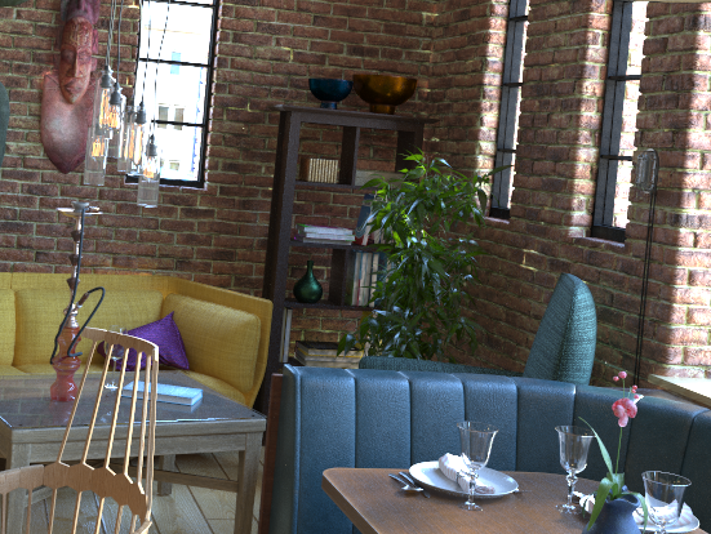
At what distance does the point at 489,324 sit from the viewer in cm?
521

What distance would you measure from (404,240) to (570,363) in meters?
1.44

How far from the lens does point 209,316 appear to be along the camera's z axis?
5311 millimetres

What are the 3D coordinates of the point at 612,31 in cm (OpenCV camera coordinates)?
(100, -93, 453)

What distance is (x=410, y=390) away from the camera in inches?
136

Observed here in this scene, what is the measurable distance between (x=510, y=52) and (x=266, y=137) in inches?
51.3

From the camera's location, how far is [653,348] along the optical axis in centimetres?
401

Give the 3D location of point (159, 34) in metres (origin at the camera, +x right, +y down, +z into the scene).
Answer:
(-1.00, -1.19, 5.69)

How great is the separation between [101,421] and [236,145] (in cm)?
228

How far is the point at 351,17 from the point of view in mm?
5877

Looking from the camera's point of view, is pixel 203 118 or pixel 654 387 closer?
pixel 654 387

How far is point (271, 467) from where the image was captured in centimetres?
348

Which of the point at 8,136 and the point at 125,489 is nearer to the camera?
the point at 125,489

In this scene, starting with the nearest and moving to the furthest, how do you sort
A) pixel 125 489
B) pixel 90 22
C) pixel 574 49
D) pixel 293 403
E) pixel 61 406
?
pixel 125 489, pixel 293 403, pixel 61 406, pixel 574 49, pixel 90 22

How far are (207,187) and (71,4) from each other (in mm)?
1146

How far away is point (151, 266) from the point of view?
5705mm

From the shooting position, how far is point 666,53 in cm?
401

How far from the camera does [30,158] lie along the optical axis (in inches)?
215

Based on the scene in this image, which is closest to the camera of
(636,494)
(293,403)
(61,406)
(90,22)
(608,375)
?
(636,494)

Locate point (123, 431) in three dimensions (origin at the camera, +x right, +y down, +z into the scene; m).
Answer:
(-0.77, 0.55, 3.81)

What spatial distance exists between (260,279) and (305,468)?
2.66 metres

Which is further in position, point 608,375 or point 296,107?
point 296,107

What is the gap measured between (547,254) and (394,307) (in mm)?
691
